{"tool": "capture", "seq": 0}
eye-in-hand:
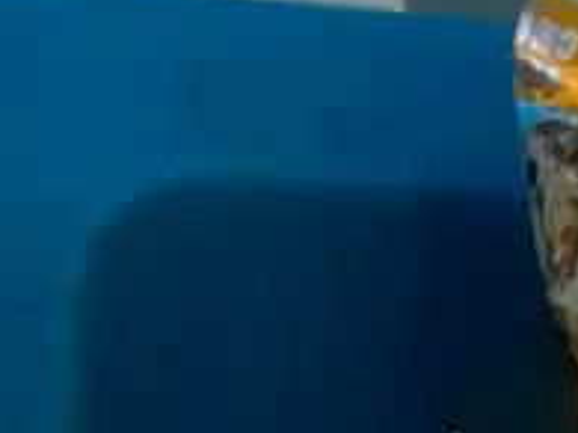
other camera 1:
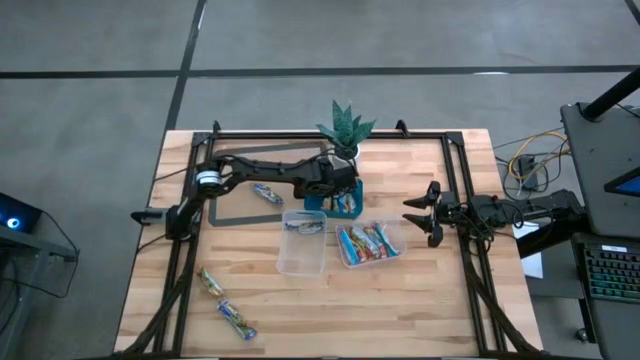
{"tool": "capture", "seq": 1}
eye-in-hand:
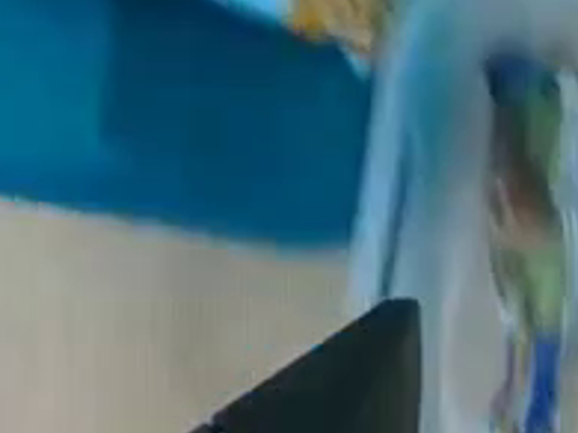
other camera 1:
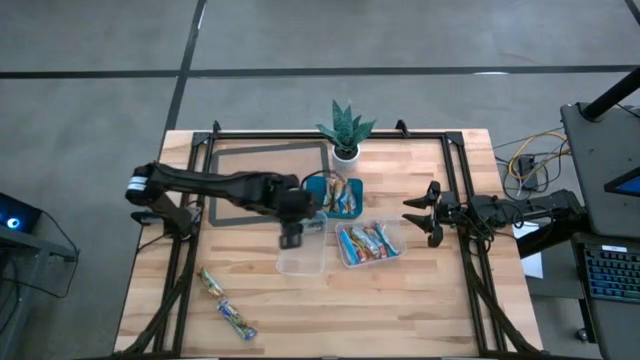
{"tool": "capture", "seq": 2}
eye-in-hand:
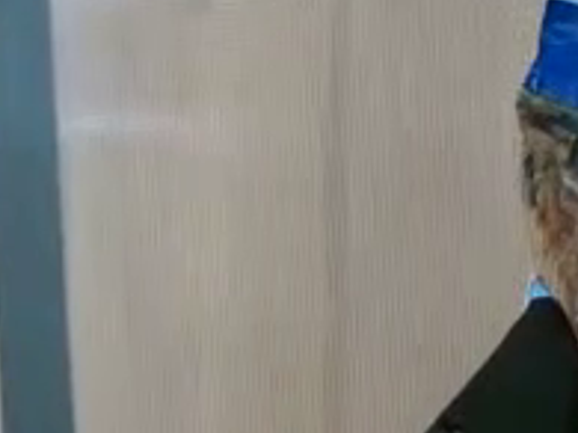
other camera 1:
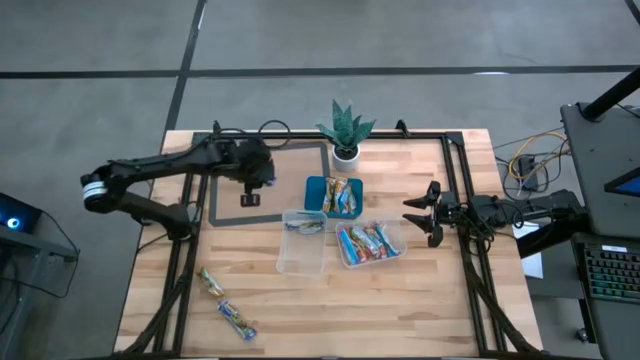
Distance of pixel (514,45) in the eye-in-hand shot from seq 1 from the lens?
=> The camera is 0.28 meters from pixel (514,45) in the eye-in-hand shot from seq 1.
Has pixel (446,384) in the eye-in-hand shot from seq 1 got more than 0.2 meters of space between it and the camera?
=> yes
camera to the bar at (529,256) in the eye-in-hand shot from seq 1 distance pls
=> That's 0.26 meters.
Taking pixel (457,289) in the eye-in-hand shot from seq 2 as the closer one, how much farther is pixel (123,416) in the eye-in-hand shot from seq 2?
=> 0.05 meters, approximately.
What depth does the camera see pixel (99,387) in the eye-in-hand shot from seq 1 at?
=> I'd say 0.33 meters.
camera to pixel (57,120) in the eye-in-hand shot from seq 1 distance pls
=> I'd estimate 0.31 meters.
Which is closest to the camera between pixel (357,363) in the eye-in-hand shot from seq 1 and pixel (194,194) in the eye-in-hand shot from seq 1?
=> Pixel (357,363) in the eye-in-hand shot from seq 1 is closer to the camera.
